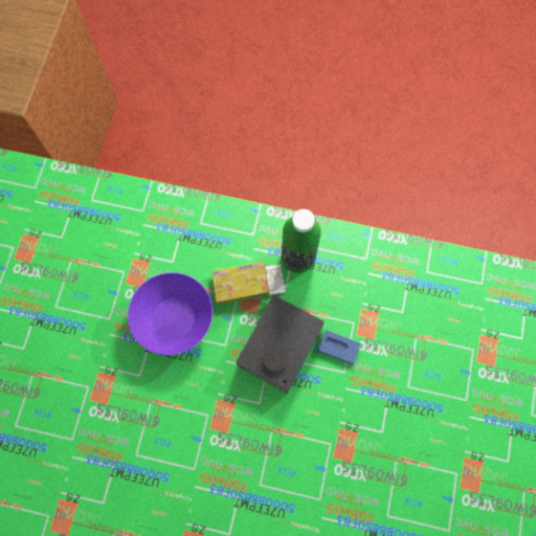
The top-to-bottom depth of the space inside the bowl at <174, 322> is 3.8cm.
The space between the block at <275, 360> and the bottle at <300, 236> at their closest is 5.9cm.
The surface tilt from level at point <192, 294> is 48 degrees.
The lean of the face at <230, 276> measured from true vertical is 82 degrees.
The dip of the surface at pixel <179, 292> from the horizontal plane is 46 degrees.
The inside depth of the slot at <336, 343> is 0.5cm.
